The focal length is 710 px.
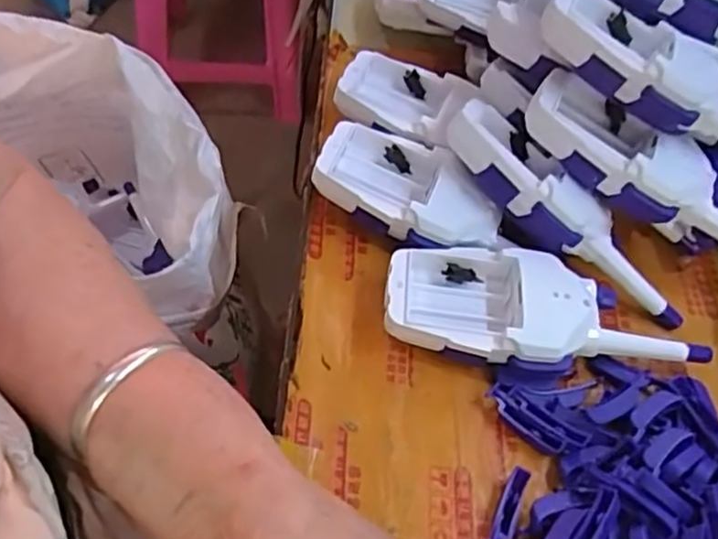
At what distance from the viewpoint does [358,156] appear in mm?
425

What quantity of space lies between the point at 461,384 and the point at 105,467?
18.2cm

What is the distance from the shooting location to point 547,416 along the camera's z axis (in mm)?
355

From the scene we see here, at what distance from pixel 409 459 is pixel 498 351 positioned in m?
0.070

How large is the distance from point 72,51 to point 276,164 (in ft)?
2.974

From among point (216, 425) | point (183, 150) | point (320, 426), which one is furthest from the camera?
point (183, 150)

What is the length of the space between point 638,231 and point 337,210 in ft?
0.629

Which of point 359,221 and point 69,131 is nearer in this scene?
point 359,221

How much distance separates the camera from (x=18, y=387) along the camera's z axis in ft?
0.933

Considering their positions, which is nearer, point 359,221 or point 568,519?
point 568,519

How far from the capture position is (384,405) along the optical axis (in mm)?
358

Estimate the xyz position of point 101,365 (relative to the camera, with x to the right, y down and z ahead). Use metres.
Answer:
(-0.103, 0.038, 0.278)

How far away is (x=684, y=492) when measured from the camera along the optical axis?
320 millimetres

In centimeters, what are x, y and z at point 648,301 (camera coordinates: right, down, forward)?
(16.2, 1.8, 40.4)

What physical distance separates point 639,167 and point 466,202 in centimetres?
9.2

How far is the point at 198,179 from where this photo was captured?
51.2 cm

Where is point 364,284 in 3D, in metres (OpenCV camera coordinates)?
(0.003, 0.008, 0.403)

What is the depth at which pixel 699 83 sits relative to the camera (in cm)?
38.2

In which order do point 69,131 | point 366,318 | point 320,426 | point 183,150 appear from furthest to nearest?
1. point 69,131
2. point 183,150
3. point 366,318
4. point 320,426

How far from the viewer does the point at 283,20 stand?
125.0cm

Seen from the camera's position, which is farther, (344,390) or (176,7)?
(176,7)

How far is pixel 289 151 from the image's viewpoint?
4.705 ft

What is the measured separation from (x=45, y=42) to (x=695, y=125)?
47.7 cm
